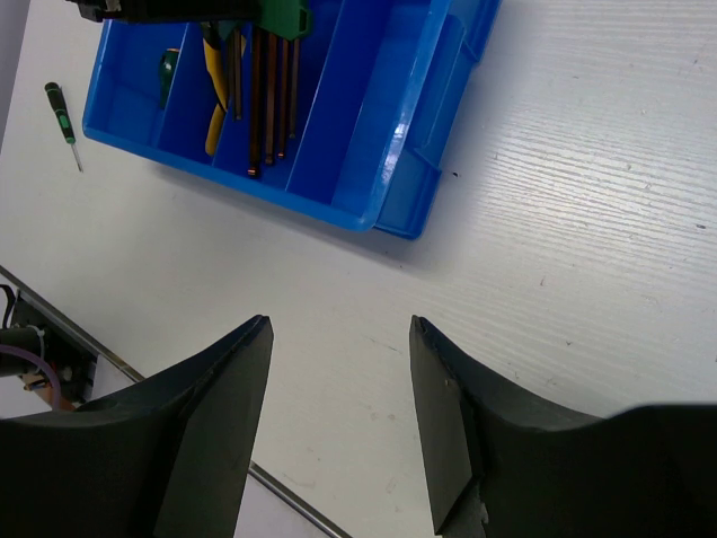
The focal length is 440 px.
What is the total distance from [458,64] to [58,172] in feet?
1.929

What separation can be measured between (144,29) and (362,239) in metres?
0.311

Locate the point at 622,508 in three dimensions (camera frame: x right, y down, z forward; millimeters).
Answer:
(23, 21, 37)

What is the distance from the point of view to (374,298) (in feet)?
1.151

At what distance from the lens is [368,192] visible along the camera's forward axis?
355 mm

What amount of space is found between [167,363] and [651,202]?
46.2 centimetres

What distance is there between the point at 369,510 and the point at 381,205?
0.243m

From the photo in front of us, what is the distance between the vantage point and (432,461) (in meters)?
0.108

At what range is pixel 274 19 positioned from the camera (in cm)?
29.2

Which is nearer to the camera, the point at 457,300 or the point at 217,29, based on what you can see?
the point at 457,300

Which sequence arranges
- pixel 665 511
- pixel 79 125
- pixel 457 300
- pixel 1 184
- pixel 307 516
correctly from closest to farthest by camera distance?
1. pixel 665 511
2. pixel 457 300
3. pixel 307 516
4. pixel 79 125
5. pixel 1 184

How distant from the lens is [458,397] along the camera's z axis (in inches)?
3.22

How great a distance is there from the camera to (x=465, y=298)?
0.314m

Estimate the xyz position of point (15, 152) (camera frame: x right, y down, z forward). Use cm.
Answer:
(-53.7, -18.2, 68.6)

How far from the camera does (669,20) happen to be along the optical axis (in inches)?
10.22

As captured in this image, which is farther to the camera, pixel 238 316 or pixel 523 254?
pixel 238 316

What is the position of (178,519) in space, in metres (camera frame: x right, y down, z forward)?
(-0.031, 0.043, 0.075)

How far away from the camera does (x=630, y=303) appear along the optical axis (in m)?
0.262

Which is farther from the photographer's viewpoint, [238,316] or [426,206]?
[238,316]

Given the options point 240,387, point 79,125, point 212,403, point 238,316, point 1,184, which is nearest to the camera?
point 212,403

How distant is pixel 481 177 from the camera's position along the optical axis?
0.312 metres

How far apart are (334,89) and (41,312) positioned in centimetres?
53.6

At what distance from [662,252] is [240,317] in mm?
341
